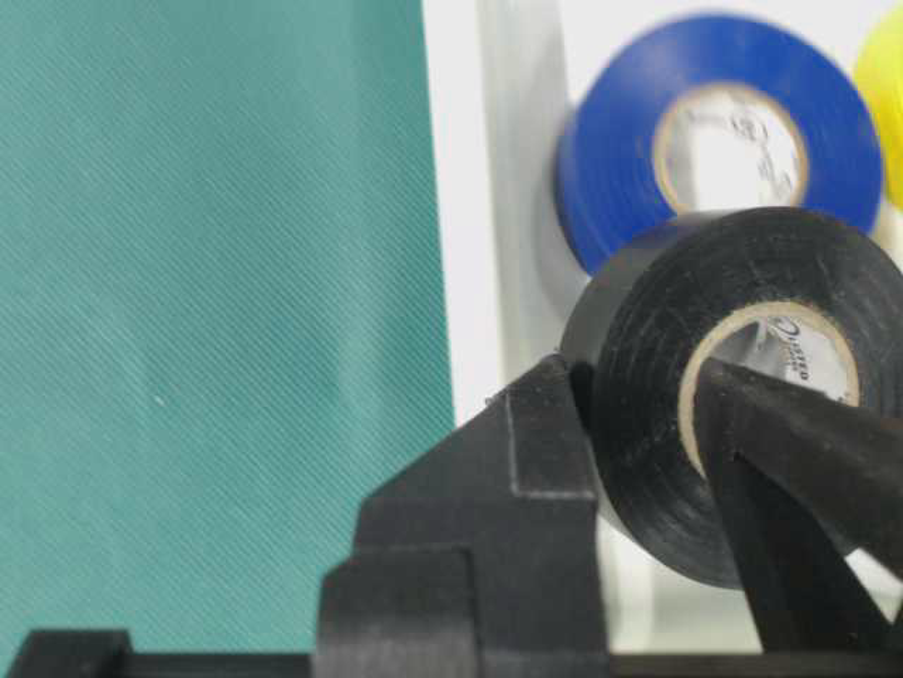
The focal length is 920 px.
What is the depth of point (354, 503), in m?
0.217
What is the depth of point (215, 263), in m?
0.219
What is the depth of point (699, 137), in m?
0.222
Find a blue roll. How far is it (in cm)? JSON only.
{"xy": [735, 85], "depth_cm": 22.5}
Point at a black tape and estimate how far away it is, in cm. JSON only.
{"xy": [659, 295], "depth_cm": 15.1}
